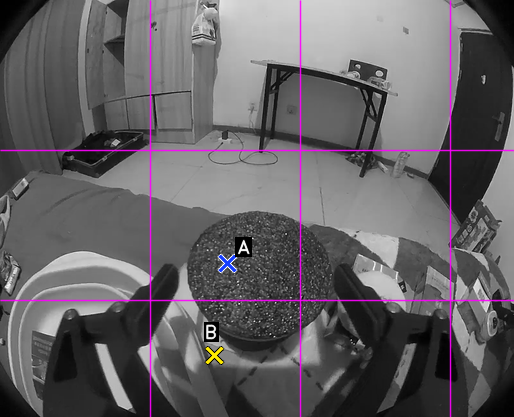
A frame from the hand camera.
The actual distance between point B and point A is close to 0.10 m.
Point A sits 0.10 m from the camera.
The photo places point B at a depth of 0.13 m.
